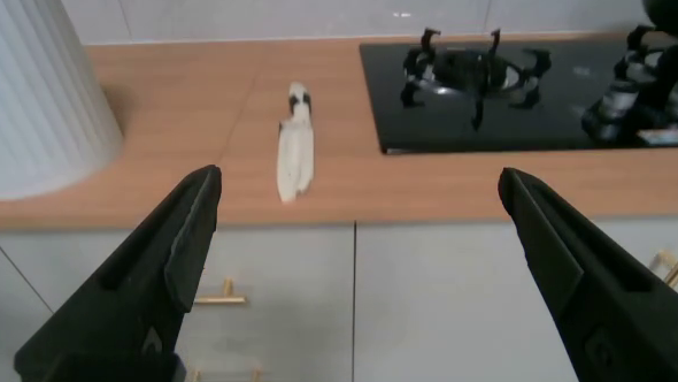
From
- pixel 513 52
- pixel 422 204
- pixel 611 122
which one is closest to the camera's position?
pixel 422 204

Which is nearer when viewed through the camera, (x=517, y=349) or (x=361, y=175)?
(x=361, y=175)

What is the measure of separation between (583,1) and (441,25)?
306 millimetres

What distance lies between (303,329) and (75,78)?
1.371 ft

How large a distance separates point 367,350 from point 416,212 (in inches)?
12.45

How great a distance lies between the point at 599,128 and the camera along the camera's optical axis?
48.6cm

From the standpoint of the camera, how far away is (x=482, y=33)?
83.7cm

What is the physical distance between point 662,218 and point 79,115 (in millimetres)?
629

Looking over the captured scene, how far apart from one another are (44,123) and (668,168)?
663mm

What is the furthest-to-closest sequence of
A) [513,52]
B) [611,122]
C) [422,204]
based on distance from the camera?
[513,52] → [611,122] → [422,204]

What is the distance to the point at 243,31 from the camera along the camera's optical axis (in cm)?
82.0

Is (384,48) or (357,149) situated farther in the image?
(384,48)

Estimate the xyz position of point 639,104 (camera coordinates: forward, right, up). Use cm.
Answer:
(53.4, 42.9, 12.4)

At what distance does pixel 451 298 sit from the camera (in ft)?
1.652

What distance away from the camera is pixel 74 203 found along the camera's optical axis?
37.7cm

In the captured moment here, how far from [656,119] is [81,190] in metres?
0.720

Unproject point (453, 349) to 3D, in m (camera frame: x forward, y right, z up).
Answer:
(0.607, 0.184, -0.255)

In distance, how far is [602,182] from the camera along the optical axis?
40.2 cm

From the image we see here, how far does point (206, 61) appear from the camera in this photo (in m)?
0.693

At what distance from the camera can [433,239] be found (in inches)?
16.43

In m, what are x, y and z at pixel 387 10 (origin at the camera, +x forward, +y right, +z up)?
(0.804, 0.105, 0.390)

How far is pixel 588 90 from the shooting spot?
0.581 metres
